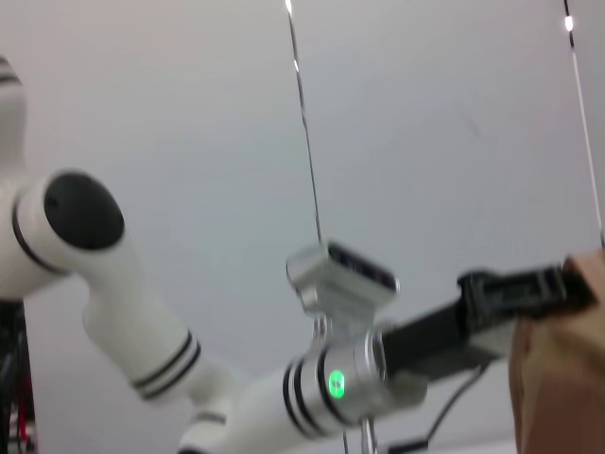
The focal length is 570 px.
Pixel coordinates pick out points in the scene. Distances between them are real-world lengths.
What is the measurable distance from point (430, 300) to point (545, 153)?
0.885 feet

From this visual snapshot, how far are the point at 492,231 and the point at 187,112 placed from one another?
0.461 m

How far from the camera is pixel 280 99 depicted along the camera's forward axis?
2.621 ft

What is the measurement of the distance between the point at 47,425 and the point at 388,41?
0.695 metres

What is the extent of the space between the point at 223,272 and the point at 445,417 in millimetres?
371

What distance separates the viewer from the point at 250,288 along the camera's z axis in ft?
2.598

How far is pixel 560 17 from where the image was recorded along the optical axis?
2.740ft

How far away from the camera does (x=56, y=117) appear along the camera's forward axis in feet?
2.529

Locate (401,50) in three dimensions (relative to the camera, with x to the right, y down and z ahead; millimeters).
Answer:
(131, -252, 816)

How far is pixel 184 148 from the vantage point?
0.787 metres

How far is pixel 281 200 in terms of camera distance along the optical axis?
0.798m

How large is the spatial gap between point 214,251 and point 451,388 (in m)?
0.384

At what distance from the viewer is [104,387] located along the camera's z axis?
765mm

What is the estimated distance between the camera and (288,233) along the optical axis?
798mm

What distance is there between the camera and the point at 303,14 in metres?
0.803

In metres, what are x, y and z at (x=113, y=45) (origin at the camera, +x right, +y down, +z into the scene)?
(-0.262, -0.245, 0.777)

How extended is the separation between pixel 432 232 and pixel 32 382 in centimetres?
57.6

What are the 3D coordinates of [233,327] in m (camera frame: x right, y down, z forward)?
(-0.103, 0.137, 0.789)
